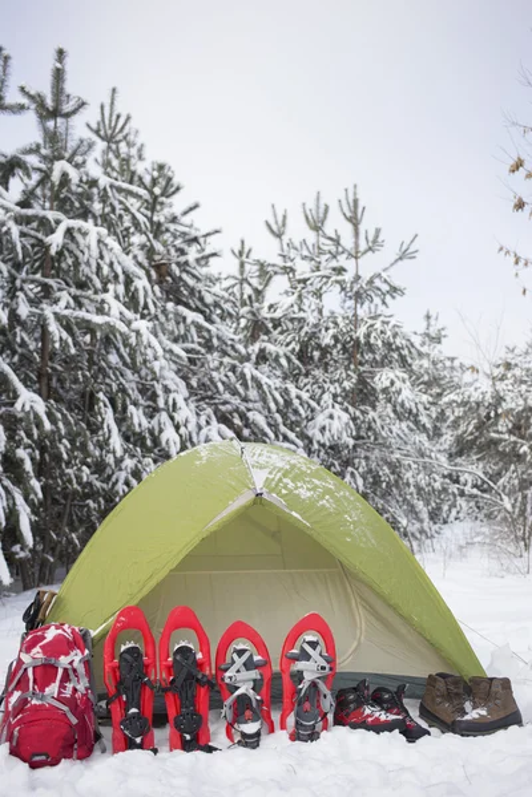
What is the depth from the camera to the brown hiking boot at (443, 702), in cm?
260.2
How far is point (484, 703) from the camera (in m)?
2.46
